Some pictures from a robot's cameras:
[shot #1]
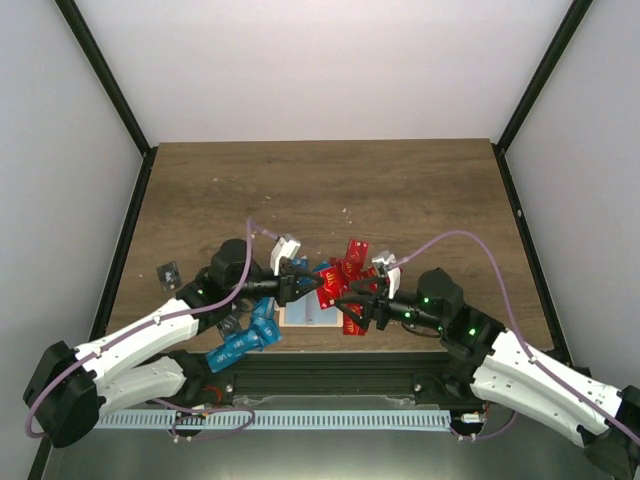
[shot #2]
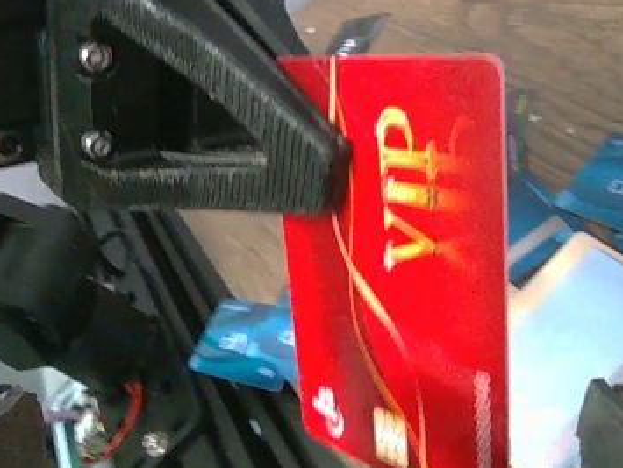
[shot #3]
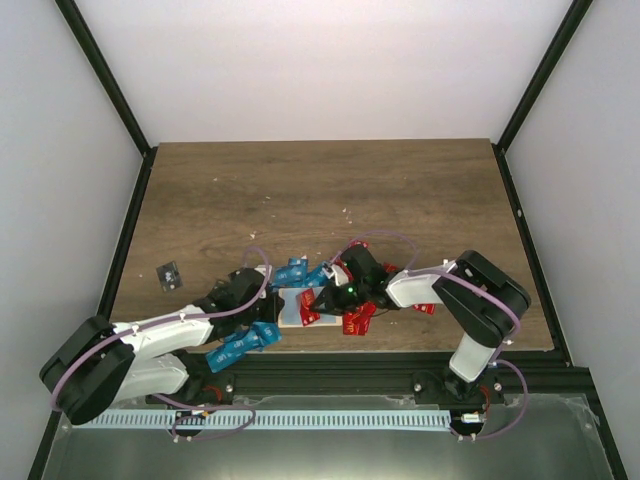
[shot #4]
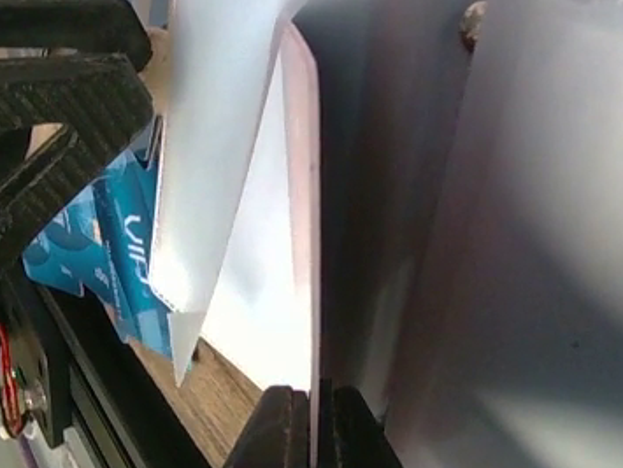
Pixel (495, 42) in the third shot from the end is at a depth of 18.5 inches.
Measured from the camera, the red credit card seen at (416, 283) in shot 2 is 4.7 inches away.
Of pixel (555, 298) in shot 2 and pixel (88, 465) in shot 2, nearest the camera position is pixel (555, 298) in shot 2.
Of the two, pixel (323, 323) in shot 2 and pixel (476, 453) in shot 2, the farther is pixel (323, 323) in shot 2.
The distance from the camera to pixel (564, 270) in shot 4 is 3.0 inches.
